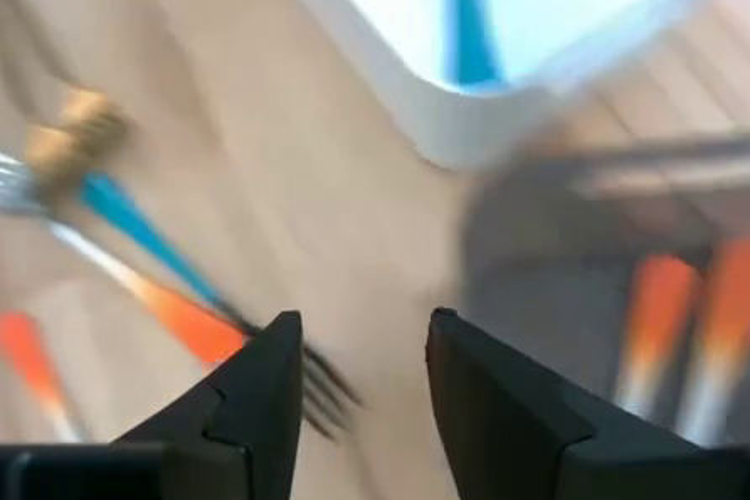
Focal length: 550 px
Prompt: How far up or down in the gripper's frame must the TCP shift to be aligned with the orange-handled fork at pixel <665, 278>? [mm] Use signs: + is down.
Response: 34

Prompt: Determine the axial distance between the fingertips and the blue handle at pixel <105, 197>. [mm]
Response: 159

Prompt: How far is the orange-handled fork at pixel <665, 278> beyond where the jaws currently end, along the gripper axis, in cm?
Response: 9.8

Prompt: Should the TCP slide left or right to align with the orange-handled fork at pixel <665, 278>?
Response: right

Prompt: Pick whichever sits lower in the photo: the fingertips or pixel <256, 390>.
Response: pixel <256, 390>

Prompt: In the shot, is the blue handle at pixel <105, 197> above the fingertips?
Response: yes

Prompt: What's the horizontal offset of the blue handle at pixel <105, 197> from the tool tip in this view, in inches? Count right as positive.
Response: -4.6

